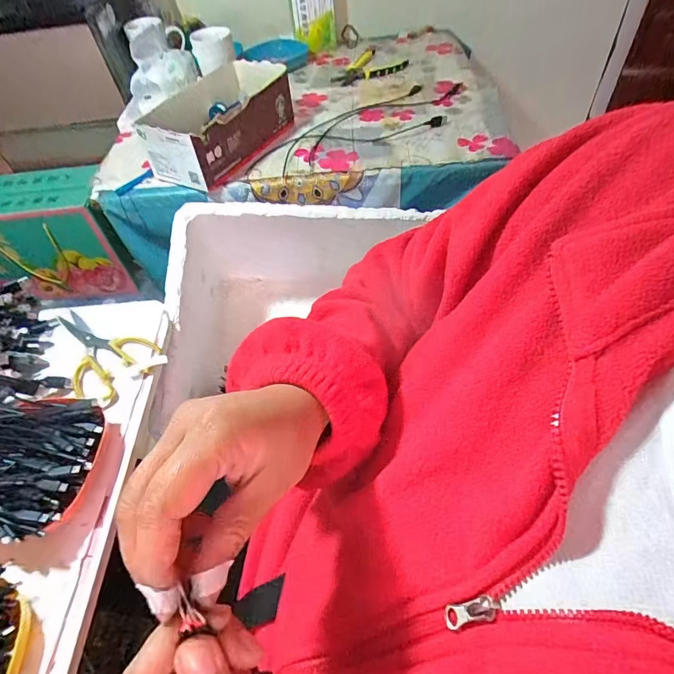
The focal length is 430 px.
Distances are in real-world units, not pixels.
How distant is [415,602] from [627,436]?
0.458ft

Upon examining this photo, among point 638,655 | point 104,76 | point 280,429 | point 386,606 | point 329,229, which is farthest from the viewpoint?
point 104,76

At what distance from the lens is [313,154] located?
0.733 m

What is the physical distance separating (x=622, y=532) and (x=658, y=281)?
0.105m

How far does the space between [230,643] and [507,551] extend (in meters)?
0.134

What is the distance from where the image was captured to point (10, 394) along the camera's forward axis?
1.529 feet

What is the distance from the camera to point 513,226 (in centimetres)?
25.7

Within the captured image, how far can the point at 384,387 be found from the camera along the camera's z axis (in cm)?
29.0

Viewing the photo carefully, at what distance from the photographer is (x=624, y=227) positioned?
0.642 ft

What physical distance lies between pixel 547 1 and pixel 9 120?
1.049 m

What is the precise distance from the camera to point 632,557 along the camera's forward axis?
17.3cm

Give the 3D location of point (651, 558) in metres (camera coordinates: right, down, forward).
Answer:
(0.123, 0.086, 0.167)

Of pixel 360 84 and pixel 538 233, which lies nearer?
pixel 538 233

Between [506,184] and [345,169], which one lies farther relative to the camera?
[345,169]

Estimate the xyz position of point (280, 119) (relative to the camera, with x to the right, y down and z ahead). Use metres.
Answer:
(-0.101, -0.390, 0.766)

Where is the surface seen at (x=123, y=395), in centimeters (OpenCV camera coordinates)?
(-24.2, 6.6, 48.4)

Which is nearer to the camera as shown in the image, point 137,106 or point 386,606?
point 386,606

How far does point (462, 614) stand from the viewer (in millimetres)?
211

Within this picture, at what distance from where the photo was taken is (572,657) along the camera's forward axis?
174mm

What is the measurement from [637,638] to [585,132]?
25.0cm

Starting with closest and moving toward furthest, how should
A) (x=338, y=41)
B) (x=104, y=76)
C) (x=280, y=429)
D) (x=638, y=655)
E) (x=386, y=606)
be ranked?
1. (x=638, y=655)
2. (x=280, y=429)
3. (x=386, y=606)
4. (x=104, y=76)
5. (x=338, y=41)

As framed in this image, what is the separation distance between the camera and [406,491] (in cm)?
25.2

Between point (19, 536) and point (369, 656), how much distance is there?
1.007 feet
